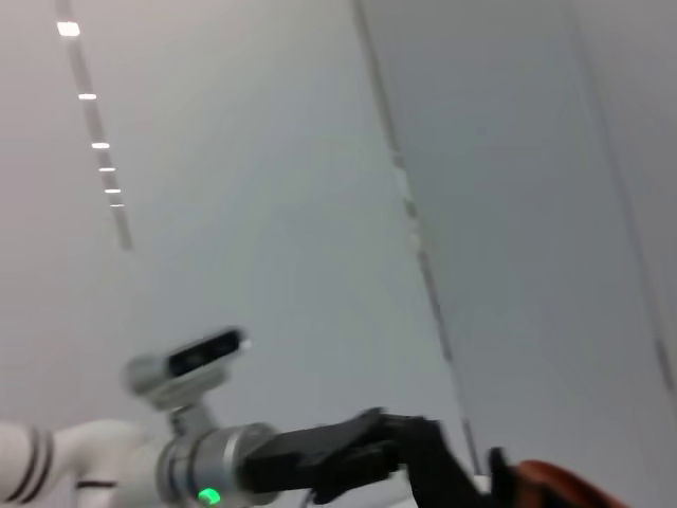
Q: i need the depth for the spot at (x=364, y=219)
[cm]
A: I'd estimate 91.8cm.
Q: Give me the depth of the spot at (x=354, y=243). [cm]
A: Roughly 91.0cm.
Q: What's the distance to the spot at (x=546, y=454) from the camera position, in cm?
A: Somewhere near 75.3cm.
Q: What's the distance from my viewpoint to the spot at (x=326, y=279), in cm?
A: About 89.4cm from the camera.
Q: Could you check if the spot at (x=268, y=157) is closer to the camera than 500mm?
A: No.
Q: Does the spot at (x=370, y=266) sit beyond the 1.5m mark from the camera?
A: No.
